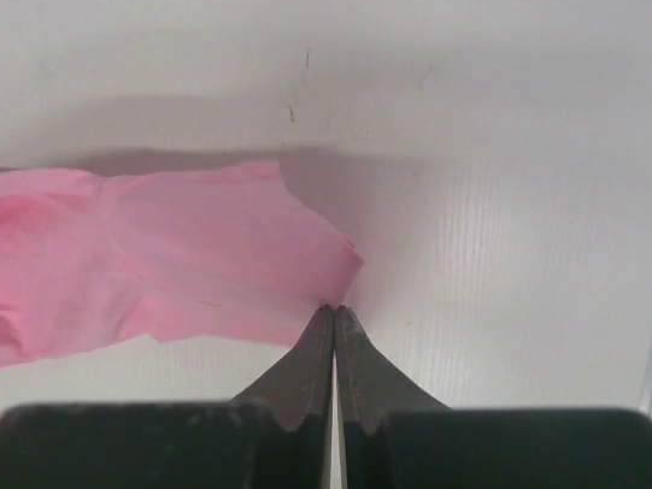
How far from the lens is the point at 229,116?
38.9cm

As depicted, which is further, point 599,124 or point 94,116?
point 94,116

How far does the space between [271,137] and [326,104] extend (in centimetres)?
5.1

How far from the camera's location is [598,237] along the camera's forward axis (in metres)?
0.354

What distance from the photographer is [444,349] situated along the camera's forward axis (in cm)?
38.0

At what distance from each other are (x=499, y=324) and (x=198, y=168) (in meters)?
0.278

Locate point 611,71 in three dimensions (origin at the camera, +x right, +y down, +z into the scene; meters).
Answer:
(0.210, -0.127, 0.343)

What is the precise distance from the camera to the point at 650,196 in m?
0.348

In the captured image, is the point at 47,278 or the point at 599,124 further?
the point at 47,278

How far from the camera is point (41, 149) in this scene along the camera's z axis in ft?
1.384

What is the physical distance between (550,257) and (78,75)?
0.415 m

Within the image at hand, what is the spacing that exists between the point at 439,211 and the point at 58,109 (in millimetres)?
335

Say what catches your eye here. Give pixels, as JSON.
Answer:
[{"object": "fabric", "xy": [169, 259]}]

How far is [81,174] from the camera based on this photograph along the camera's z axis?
365mm

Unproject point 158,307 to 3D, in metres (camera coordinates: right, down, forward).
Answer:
(-0.147, 0.056, 0.416)

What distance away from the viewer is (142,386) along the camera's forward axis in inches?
17.21

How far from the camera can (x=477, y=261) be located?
367 millimetres
